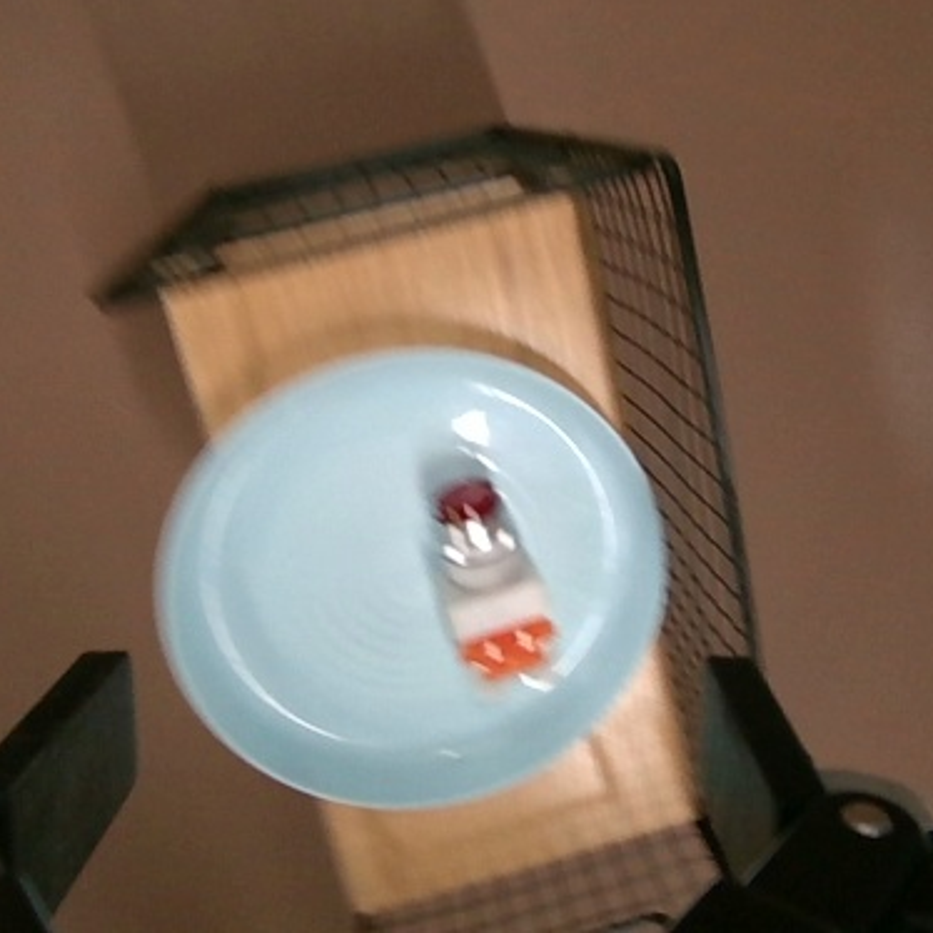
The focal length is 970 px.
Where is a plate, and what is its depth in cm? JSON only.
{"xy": [300, 609], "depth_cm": 36.8}
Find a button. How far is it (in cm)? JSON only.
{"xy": [485, 572], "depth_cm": 36.7}
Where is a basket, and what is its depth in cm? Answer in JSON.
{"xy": [672, 362], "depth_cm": 30.8}
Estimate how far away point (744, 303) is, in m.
0.534
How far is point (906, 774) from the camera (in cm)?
63.0
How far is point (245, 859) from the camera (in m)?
0.573
